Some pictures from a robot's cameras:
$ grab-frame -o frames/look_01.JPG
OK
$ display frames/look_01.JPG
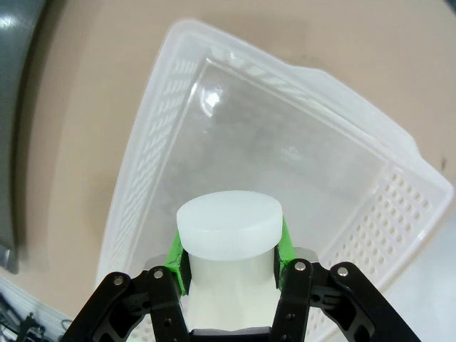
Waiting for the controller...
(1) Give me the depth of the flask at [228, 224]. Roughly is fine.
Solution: 4 inches
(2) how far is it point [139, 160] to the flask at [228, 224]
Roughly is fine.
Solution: 3 inches
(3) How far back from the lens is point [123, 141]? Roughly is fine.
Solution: 8 inches
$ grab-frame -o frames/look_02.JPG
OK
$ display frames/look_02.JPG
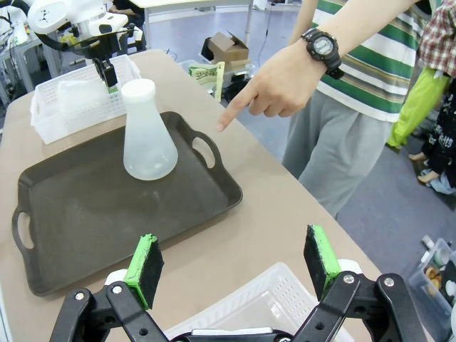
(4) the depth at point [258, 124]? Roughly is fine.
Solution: 78 inches
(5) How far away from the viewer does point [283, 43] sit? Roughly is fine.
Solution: 121 inches
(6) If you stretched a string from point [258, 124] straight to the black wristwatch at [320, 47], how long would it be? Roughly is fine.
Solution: 67 inches
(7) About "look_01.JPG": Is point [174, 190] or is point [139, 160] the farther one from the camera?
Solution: Point [174, 190]
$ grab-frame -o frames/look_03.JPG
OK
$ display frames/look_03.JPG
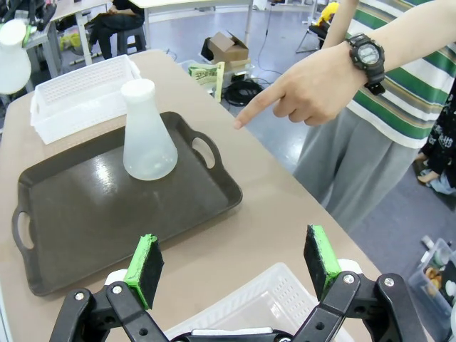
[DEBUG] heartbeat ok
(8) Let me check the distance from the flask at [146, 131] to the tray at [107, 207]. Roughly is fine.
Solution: 6 inches
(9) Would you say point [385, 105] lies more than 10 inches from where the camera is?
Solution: Yes
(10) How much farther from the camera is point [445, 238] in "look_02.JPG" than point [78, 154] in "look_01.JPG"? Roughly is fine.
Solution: 46 inches
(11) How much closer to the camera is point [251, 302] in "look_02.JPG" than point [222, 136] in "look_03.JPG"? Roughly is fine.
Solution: 9 inches
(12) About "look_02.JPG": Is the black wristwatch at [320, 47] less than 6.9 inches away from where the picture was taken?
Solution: No
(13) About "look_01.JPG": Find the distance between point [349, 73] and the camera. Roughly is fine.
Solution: 7 inches
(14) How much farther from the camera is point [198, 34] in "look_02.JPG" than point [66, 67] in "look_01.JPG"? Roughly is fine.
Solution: 116 inches
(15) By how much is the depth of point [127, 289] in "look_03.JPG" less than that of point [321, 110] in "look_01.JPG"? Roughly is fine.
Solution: 4 inches
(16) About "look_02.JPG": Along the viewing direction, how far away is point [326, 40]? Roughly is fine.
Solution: 12 inches
